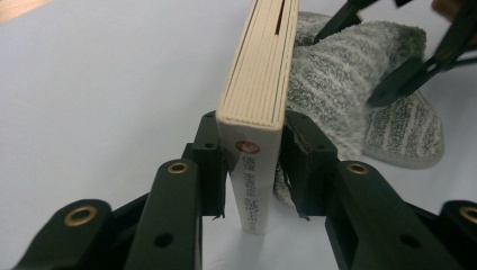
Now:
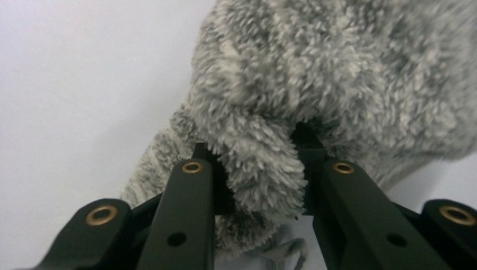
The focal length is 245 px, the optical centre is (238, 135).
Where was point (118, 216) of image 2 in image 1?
on the gripper
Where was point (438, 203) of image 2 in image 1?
on the gripper
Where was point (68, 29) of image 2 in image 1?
[30, 118]
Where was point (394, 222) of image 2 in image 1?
on the gripper
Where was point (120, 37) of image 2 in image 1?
[88, 121]
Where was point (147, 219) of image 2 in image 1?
on the gripper
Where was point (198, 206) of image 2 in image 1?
on the gripper
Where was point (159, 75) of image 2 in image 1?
[132, 160]
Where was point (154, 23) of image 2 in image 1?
[123, 100]
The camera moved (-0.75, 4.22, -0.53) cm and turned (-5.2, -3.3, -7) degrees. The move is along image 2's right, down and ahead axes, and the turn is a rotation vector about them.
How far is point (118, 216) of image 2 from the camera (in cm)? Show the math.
Match in image 1: it moves with the camera, so can't triangulate
Estimated depth ~ 6.0 cm
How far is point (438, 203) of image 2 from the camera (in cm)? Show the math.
Match in image 1: it moves with the camera, so can't triangulate
Estimated depth ~ 6.4 cm
